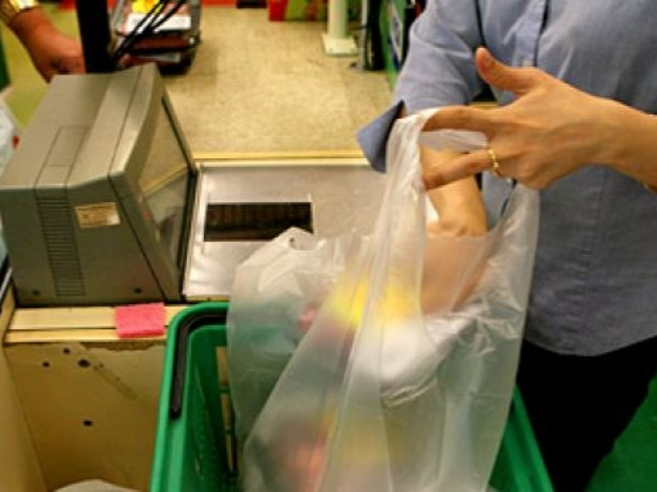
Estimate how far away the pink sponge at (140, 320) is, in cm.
100.2
